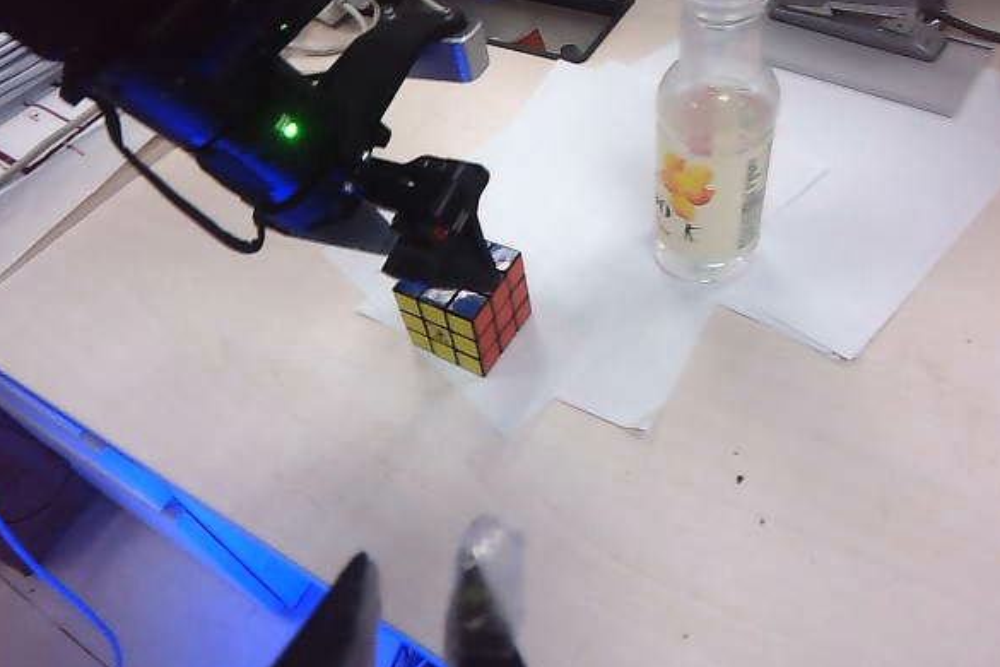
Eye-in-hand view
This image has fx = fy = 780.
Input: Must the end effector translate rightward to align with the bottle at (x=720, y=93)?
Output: yes
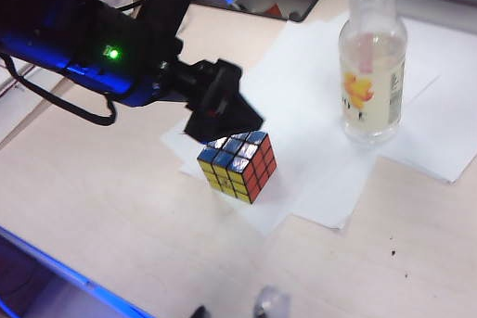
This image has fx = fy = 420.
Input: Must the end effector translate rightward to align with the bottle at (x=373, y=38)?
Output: yes
